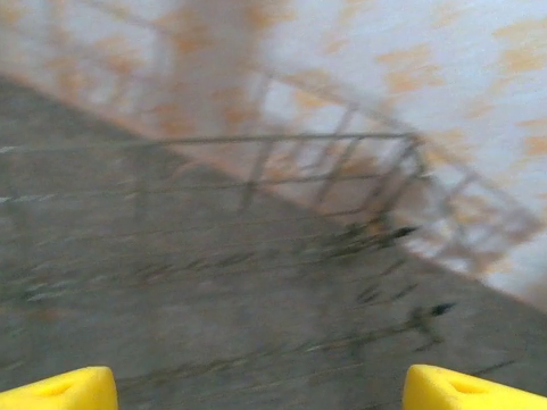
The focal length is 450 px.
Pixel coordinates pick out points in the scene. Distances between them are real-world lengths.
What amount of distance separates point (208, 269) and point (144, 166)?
0.512 ft

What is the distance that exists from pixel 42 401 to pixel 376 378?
45.2 centimetres

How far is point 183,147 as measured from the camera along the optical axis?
56.7 centimetres

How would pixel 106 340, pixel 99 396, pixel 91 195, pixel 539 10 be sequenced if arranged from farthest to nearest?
1. pixel 91 195
2. pixel 106 340
3. pixel 539 10
4. pixel 99 396

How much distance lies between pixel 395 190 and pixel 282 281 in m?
0.165

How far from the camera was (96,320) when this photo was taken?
1.397ft

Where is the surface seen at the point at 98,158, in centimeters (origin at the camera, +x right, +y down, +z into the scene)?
(-21.1, -5.6, 53.0)

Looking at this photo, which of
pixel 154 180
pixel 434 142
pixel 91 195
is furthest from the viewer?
pixel 154 180

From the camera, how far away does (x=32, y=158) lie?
50.7 cm

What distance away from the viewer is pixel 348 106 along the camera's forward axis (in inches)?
17.89

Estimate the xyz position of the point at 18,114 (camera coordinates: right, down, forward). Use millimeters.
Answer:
(-312, -112, 535)

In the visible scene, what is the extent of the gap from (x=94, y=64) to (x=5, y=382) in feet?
1.153

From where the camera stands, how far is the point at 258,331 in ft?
1.526

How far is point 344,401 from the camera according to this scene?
0.448 metres

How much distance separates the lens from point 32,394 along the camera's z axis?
7.5 cm

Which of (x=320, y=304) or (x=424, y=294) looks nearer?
(x=320, y=304)

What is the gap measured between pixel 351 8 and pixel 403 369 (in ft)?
1.212

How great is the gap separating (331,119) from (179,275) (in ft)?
0.762

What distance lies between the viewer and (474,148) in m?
0.444

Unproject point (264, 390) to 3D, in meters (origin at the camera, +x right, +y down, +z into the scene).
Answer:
(-0.009, 0.183, 0.433)

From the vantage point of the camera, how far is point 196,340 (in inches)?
17.41

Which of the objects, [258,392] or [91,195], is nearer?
[258,392]

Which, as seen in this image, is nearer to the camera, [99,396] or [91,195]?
[99,396]
